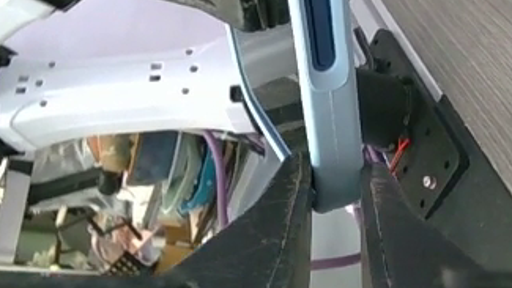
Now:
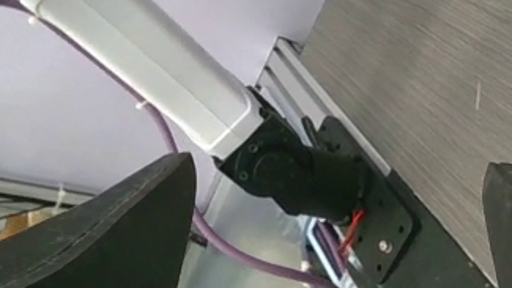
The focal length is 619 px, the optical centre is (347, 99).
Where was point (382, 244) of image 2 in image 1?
[426, 179]
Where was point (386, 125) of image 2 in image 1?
[440, 43]
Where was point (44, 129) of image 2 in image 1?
[96, 35]
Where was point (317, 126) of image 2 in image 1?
[369, 39]
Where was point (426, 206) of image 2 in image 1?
[476, 141]
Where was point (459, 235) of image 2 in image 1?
[509, 178]
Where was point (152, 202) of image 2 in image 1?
on the gripper
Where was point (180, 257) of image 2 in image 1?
on the gripper
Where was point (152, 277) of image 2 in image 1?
on the gripper
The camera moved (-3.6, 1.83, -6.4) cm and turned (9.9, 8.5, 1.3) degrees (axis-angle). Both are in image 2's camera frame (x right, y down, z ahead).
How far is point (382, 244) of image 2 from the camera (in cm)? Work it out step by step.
Same point in image 1: (426, 179)
Lens distortion: small
Corrected for the turn = (426, 179) rotated by (-9.9, -8.5, -1.3) degrees = (338, 290)
Parallax in y = 290 - 244 = 46 px
Pixels from centre = 290 - 99 = 191 px
Depth = (focal length × move down - pixels from centre × move ahead) / parallax = (619 × 1.83 - 191 × (-6.4)) / 46 = (1132.77 - (-1222.4)) / 46 = 2355.17 / 46 = 51.2 cm
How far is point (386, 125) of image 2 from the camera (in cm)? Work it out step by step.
Same point in image 1: (440, 43)
Lens distortion: small
Corrected for the turn = (440, 43) rotated by (-9.9, -8.5, -1.3) degrees = (347, 149)
Parallax in x = 347 - 386 = -39 px
Pixels from centre = 347 - 347 = 0 px
Depth = (focal length × move right - pixels from centre × move ahead) / parallax = (619 × (-3.6) - 0 × (-6.4)) / (-39) = (-2228.4 - 0) / (-39) = -2228.4 / (-39) = 57.1 cm
